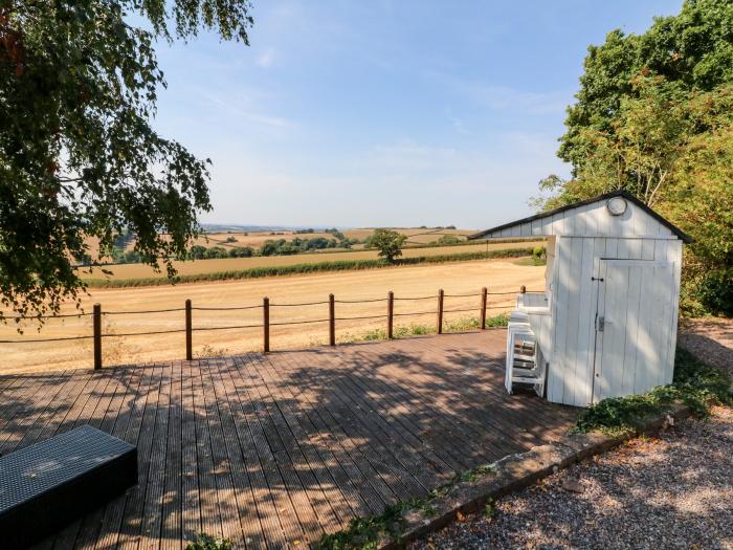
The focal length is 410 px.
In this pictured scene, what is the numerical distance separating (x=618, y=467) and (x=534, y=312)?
78.5 inches

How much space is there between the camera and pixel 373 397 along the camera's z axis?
5.55 metres

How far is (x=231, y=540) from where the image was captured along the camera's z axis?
9.30 ft

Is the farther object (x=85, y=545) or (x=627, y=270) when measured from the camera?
(x=627, y=270)

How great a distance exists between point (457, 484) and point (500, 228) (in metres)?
3.12

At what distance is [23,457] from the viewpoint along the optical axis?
3141 mm

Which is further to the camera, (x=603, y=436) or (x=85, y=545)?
(x=603, y=436)

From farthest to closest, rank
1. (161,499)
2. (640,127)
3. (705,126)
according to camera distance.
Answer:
(705,126) → (640,127) → (161,499)

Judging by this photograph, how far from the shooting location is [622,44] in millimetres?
15734

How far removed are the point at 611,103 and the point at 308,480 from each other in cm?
1794

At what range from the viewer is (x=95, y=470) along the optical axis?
302 centimetres

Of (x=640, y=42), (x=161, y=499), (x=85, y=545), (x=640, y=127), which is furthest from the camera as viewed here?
(x=640, y=42)

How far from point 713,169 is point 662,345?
21.4 feet

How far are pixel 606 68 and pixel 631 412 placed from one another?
54.1 ft

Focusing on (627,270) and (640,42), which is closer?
(627,270)

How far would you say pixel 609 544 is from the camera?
9.07 feet

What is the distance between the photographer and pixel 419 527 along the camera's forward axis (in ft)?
9.29

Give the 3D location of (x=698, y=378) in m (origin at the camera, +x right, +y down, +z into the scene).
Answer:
(4.59, 1.43, 5.68)

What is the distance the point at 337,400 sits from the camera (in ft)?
17.8

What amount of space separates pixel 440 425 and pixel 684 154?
10.4 meters

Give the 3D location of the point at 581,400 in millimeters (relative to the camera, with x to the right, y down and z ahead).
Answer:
(2732, 1595, 5219)

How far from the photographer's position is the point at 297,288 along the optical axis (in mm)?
25984

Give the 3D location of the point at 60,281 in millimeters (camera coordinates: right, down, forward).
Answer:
(-2881, 59, 3867)
